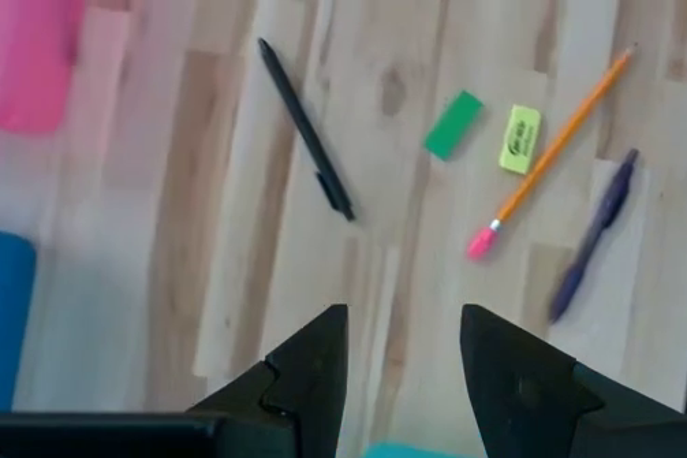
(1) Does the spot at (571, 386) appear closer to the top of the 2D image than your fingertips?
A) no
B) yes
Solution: A)
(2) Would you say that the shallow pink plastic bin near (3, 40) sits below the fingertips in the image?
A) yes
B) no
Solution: B)
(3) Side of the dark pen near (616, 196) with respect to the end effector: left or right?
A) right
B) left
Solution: A)
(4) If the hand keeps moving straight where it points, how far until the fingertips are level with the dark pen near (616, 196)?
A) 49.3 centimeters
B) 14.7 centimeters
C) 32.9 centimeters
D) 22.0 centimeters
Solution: D)
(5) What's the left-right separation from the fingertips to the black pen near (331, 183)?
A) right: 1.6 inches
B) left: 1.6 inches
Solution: B)
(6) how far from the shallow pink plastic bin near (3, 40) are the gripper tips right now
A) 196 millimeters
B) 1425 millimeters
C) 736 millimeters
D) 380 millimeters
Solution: D)
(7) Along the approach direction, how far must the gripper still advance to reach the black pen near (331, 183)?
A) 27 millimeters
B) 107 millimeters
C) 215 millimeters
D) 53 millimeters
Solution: C)
